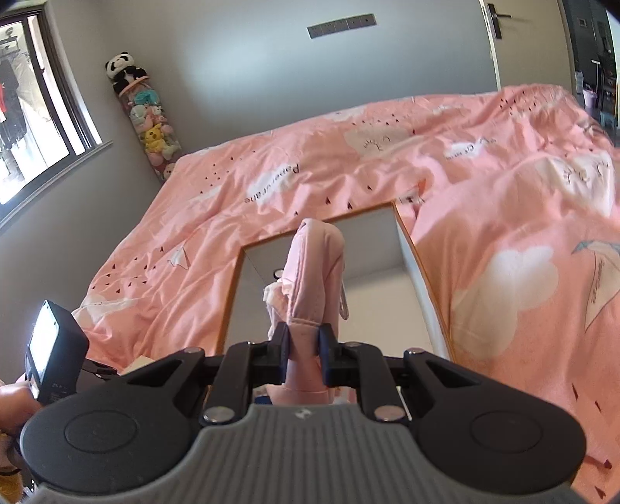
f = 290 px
* **real distance the spot at (523, 145) to the spot at (345, 67):** 55.3 inches
* **real distance the spot at (415, 275) to the spot at (67, 209):** 69.3 inches
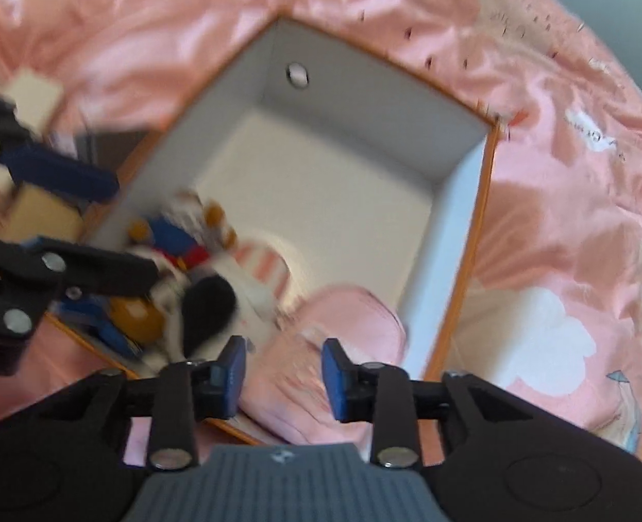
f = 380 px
* **real distance the spot at (338, 137) to the spot at (418, 75):** 4.6 inches
* **real distance the spot at (516, 337) to the spot at (550, 398):** 2.2 inches
